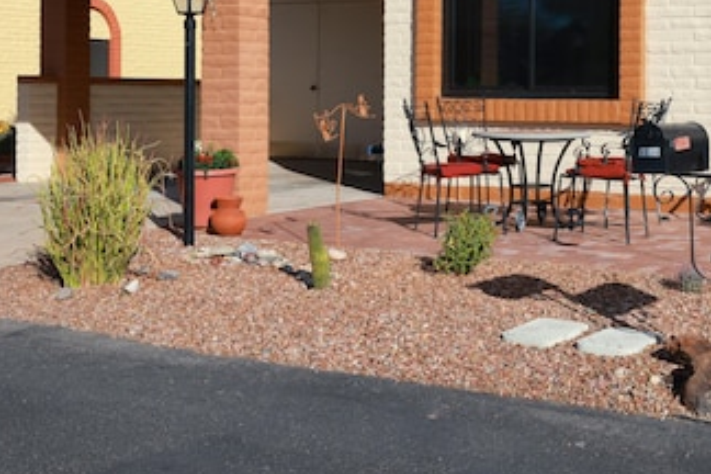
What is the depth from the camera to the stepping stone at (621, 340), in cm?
601.2
